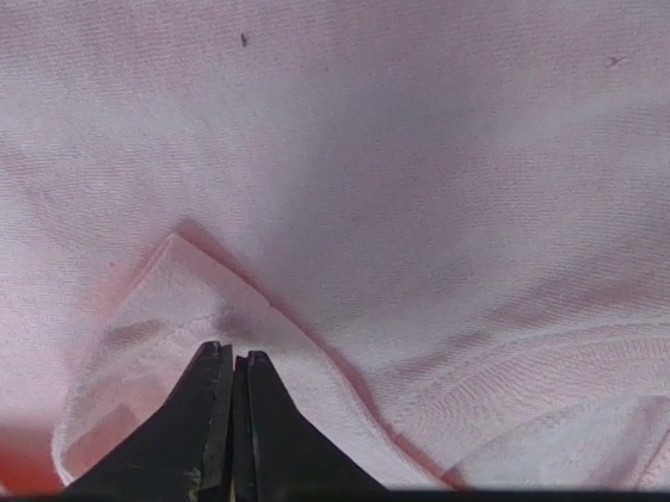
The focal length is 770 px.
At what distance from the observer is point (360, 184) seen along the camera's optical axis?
5.16 inches

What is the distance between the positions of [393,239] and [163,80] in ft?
0.158

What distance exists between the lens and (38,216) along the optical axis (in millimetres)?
143

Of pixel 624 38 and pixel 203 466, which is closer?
pixel 203 466

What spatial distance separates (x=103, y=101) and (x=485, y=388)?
0.294ft

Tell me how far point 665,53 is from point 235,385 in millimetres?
78

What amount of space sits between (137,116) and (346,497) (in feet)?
0.343

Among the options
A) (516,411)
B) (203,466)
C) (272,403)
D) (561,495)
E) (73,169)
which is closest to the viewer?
(561,495)

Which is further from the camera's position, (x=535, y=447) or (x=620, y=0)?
(x=535, y=447)

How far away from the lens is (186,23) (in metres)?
0.116

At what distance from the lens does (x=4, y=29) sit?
11.9 centimetres

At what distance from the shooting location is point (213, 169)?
132mm

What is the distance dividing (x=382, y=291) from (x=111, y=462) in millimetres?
71

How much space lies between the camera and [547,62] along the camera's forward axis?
11.5 cm

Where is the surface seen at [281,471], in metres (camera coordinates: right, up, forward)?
(-0.006, -0.024, 0.083)

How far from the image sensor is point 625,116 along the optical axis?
0.391 feet

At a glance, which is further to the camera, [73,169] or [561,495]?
[73,169]

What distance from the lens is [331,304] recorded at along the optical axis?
149 millimetres

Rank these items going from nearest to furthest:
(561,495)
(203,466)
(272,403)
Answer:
(561,495)
(203,466)
(272,403)

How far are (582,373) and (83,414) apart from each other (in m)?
0.098

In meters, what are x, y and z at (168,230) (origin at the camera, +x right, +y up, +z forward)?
(-0.031, 0.004, 0.142)

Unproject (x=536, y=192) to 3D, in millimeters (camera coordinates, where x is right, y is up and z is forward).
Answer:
(32, 9, 129)

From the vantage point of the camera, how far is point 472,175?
128 mm
